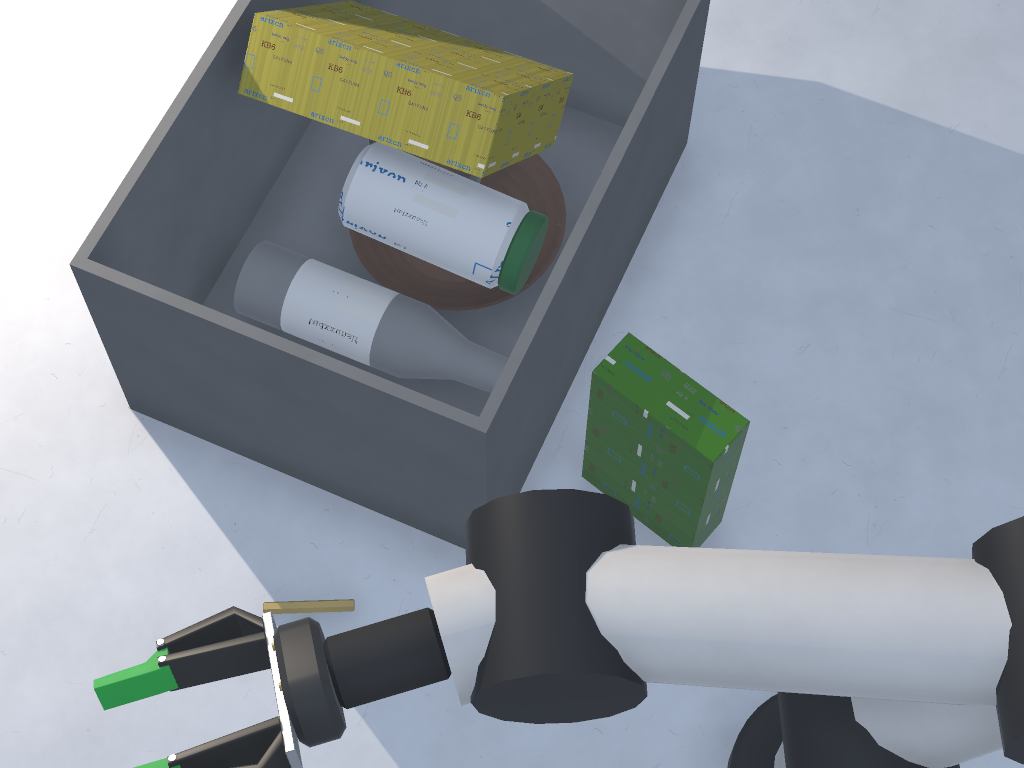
Question: The bottle at (x=359, y=319) — depth?
[a] 19.1 feet
[b] 9.2 feet
[c] 4.5 feet
Answer: c

Question: Identify the one closer to the camera: the jar at (x=442, y=217) or the spot at (x=225, y=0).
[a] the jar at (x=442, y=217)
[b] the spot at (x=225, y=0)
Answer: a

Question: Looking at this photo, is the spot at (x=972, y=649) or the box at (x=405, y=84) farther from where the picture was taken?
[a] the spot at (x=972, y=649)
[b] the box at (x=405, y=84)
Answer: b

